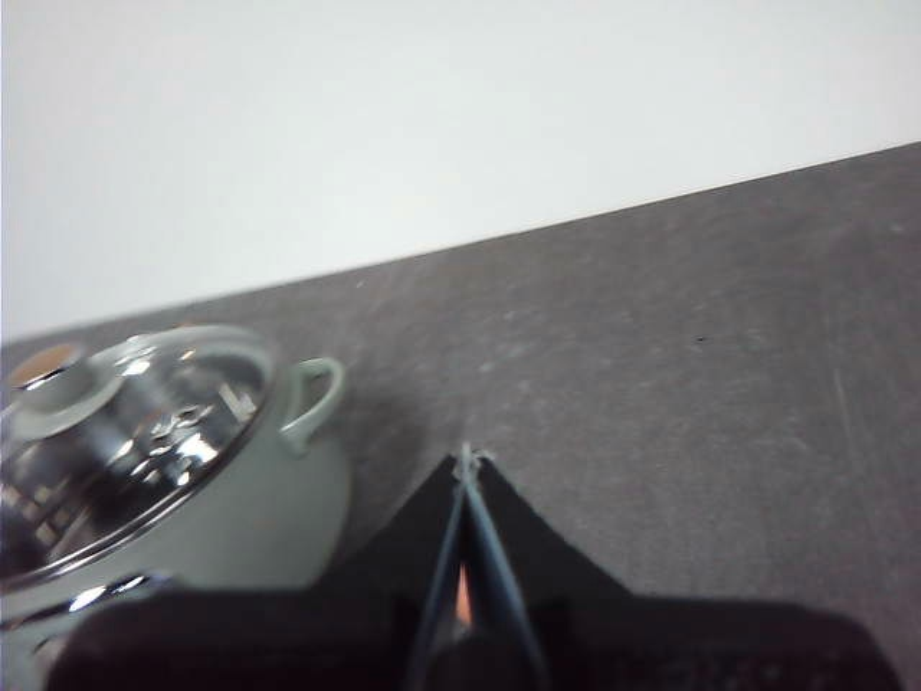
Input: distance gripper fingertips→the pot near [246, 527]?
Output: The pot near [246, 527] is located 27.4 cm from the end effector's fingertips.
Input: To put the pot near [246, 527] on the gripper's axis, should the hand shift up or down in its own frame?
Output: For pointing at the pot near [246, 527], the required vertical shift in the gripper's frame is down.
